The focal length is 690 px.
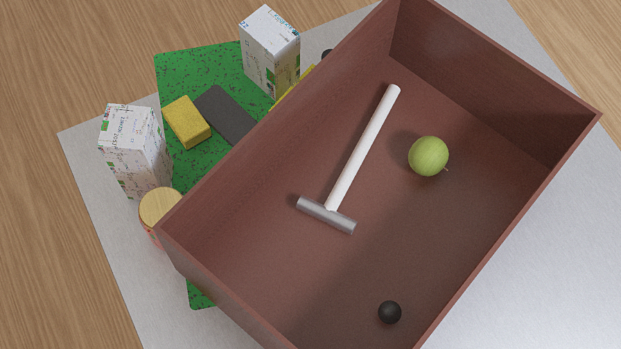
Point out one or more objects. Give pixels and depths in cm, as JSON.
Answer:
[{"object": "hammer", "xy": [350, 170], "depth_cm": 126.1}, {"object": "sponge", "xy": [186, 122], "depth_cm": 128.0}, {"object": "ball", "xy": [389, 312], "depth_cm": 114.4}, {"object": "phone", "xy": [224, 114], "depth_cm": 132.5}]

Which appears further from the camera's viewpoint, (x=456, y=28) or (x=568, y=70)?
(x=568, y=70)

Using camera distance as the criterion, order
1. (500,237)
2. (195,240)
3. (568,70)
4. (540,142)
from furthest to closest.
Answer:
(568,70) → (540,142) → (195,240) → (500,237)

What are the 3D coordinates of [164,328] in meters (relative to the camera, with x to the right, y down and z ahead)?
(-0.245, 0.259, 1.168)

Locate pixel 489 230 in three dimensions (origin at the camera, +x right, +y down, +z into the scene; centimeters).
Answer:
(32.2, 10.1, 124.6)

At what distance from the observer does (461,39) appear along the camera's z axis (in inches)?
47.06

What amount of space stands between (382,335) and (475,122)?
0.45 m

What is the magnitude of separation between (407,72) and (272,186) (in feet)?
1.19

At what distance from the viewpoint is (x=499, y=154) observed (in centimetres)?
130.8

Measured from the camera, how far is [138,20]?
2414 millimetres

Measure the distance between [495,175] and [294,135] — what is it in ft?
1.26

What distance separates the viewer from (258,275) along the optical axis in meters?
1.20

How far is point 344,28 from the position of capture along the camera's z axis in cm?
142.0

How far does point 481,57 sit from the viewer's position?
3.920ft

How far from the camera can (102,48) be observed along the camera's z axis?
2364 mm

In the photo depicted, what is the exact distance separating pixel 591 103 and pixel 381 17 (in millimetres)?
1372

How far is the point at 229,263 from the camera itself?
3.978 feet

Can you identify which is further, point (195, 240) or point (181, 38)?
point (181, 38)
